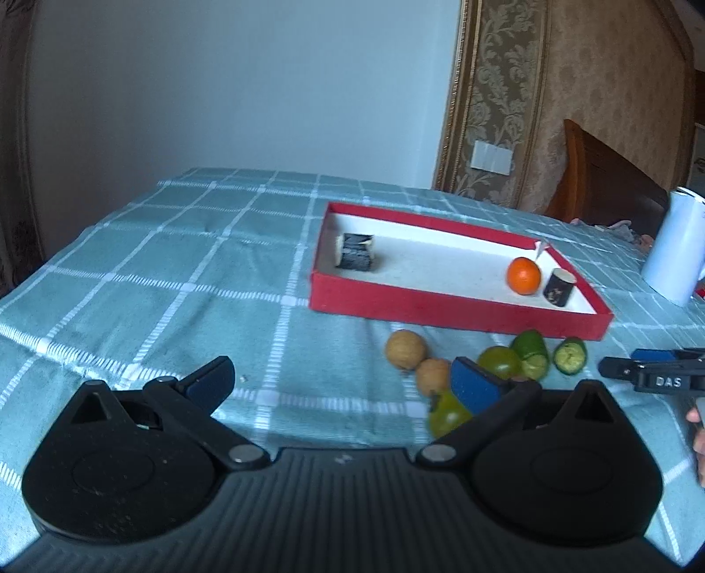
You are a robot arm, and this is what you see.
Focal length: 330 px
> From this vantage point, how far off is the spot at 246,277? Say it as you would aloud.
twelve inches
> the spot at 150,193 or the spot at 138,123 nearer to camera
the spot at 150,193
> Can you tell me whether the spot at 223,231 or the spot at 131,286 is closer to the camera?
the spot at 131,286
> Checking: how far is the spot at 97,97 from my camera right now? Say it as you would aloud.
twenty-three inches
